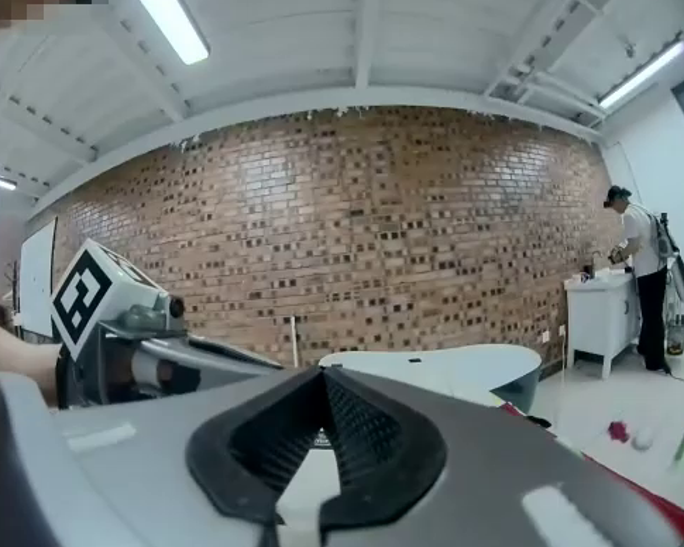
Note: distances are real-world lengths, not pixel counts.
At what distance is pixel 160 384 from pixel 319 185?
1.47m

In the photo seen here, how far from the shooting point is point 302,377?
101mm

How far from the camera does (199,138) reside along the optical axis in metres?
1.39

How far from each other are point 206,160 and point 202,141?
8.51 inches

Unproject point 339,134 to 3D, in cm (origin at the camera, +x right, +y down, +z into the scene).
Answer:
(-0.9, -104.5, 142.1)

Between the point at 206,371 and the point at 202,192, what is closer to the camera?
the point at 206,371

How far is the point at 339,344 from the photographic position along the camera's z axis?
1358 mm

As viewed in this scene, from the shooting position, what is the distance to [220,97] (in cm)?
144.6

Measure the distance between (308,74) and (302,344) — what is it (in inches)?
87.46

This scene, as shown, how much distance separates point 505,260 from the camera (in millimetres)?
1424

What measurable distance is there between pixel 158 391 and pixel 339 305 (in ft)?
4.22

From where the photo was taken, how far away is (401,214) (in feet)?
4.61

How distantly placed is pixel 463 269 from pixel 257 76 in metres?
2.30

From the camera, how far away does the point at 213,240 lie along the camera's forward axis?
1355mm

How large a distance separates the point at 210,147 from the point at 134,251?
1.10 meters

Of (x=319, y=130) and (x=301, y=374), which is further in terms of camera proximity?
(x=319, y=130)

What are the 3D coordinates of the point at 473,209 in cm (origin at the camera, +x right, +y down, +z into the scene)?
(98.6, -46.8, 142.9)

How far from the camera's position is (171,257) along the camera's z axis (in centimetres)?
133.7

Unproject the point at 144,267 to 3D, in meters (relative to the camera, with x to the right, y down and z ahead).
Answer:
(-1.599, -0.035, 1.324)

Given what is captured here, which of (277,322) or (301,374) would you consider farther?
(277,322)

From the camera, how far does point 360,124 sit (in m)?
1.43
